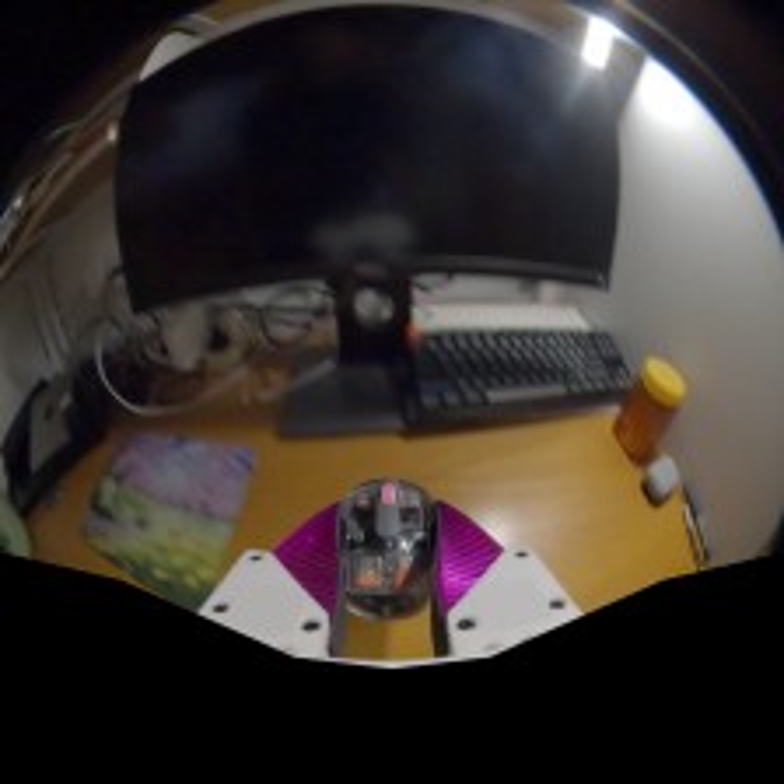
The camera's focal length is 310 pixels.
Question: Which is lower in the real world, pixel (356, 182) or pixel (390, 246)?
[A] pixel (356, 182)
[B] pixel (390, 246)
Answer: [B]

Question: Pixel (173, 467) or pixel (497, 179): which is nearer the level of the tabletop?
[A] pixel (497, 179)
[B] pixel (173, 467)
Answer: [B]

